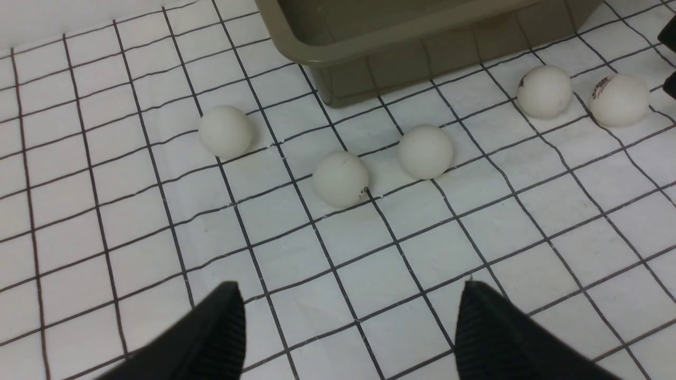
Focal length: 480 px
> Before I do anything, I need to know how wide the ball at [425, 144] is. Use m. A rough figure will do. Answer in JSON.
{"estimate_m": 0.04}
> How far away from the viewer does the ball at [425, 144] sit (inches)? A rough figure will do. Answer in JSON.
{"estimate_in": 13}
